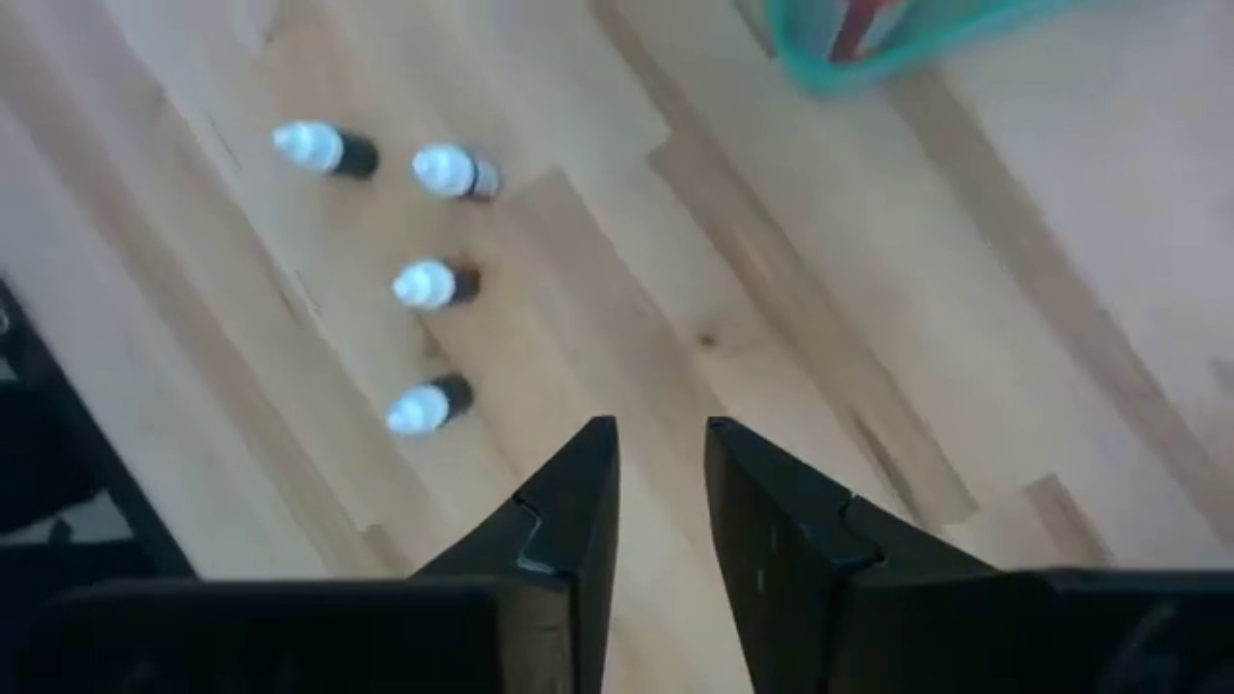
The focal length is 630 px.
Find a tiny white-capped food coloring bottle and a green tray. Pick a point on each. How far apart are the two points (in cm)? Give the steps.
Tiny white-capped food coloring bottle: at (452, 172), depth ≈ 22.4 cm
Green tray: at (945, 29), depth ≈ 16.7 cm
Offset across the image ≈ 14.9 cm
Depth offset = 22.4 - 16.7 = 5.7 cm
Distance = √(offset across the image² + depth offset²) = √(14.9² + 5.7²) = 16.0 cm
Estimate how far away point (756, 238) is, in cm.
24.0
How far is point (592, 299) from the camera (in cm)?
25.7
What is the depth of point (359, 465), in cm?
29.1
